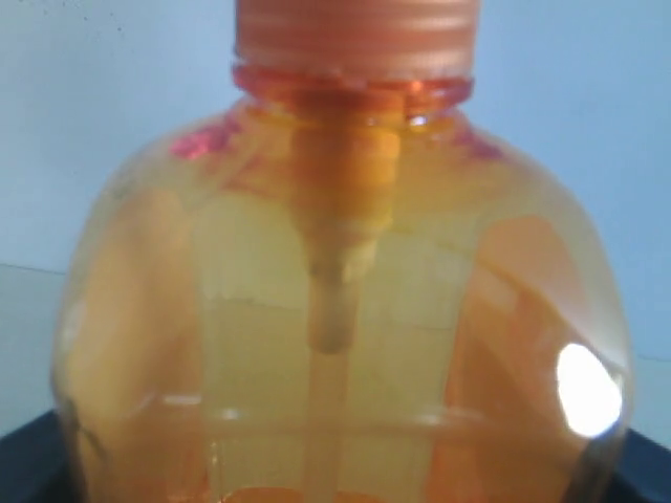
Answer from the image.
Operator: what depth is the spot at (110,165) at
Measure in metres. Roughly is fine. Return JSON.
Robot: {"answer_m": 0.52}
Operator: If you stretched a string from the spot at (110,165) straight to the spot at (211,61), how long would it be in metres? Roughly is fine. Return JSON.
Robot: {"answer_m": 0.15}
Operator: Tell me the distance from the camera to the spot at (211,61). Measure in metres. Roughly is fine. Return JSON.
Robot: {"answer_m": 0.47}
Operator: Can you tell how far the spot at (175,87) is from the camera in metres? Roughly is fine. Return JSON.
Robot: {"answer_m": 0.48}
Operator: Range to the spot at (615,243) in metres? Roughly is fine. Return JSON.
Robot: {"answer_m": 0.53}
